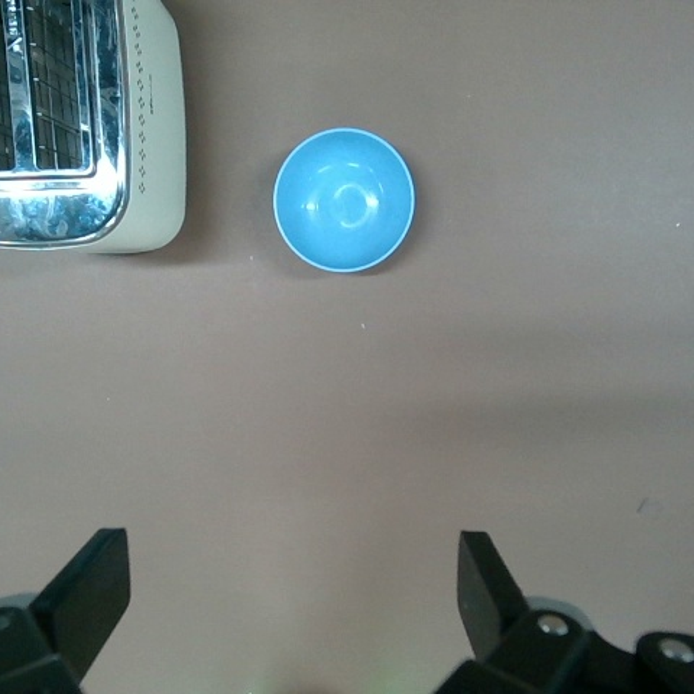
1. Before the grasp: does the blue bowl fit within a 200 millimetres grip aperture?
yes
